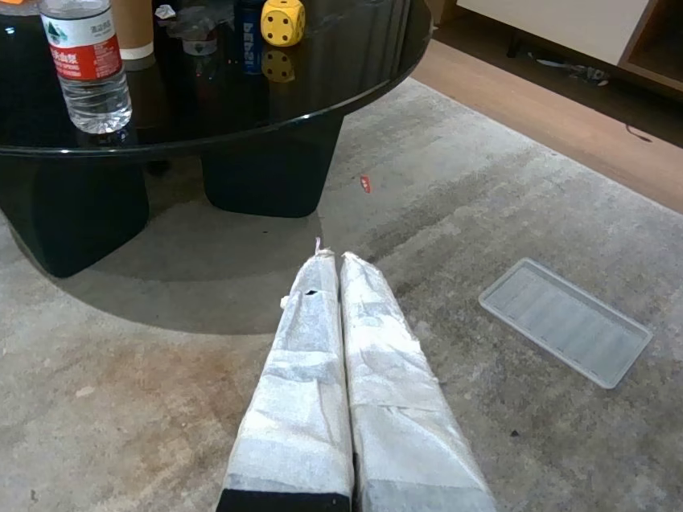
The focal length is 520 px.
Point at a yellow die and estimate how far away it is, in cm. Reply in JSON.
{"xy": [281, 33], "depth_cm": 68.8}
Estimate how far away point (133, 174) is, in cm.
98.5
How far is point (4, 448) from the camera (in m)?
0.765
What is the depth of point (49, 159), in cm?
53.5
